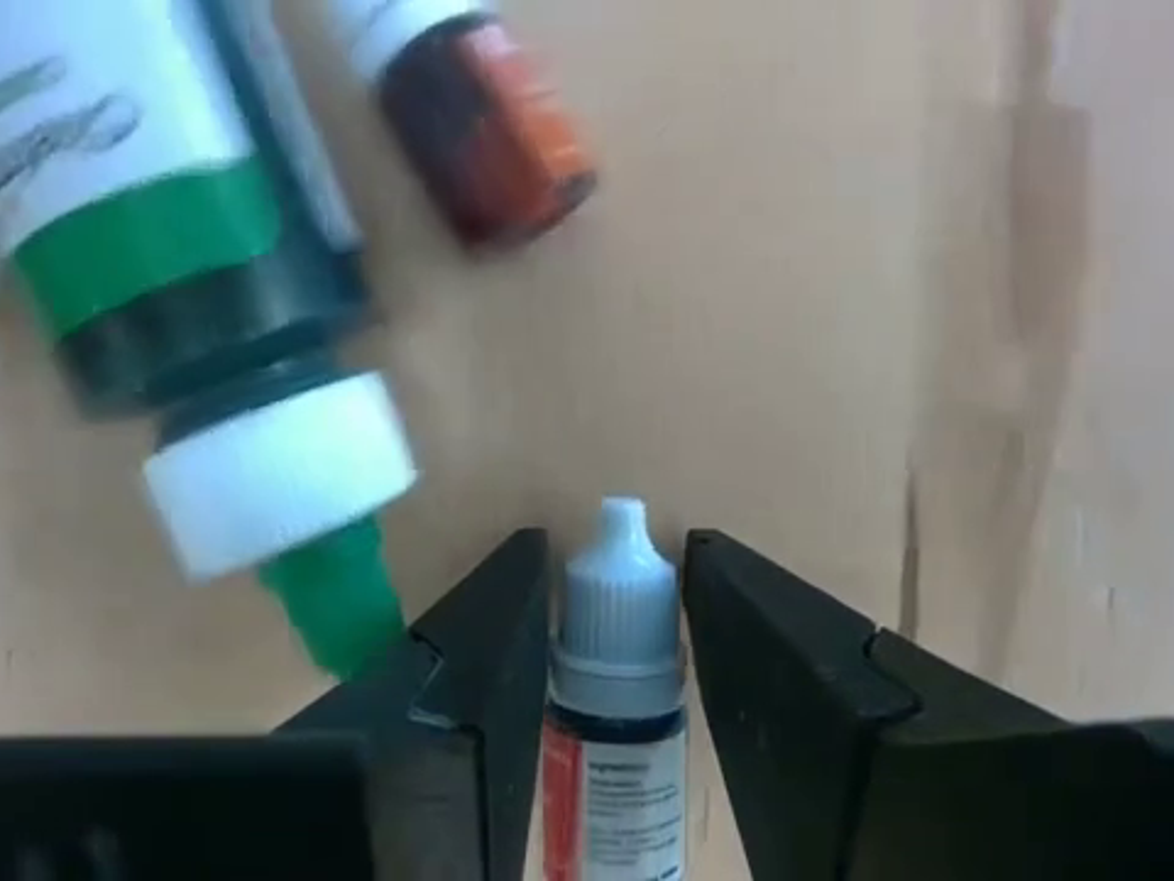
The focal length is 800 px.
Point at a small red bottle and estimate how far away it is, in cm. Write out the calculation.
Position in the image: (478, 121)
Endpoints: (399, 139), (529, 61)
Apparent span = √((529 - 399)² + (139 - 61)²) = 152 px
Physical span ≈ 1.7 cm
Distance = focal length · physical span / apparent span = 800 · 1.7 / 152 = 8.9 cm
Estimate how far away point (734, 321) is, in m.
0.108
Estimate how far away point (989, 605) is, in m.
0.113
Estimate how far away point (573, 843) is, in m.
0.099
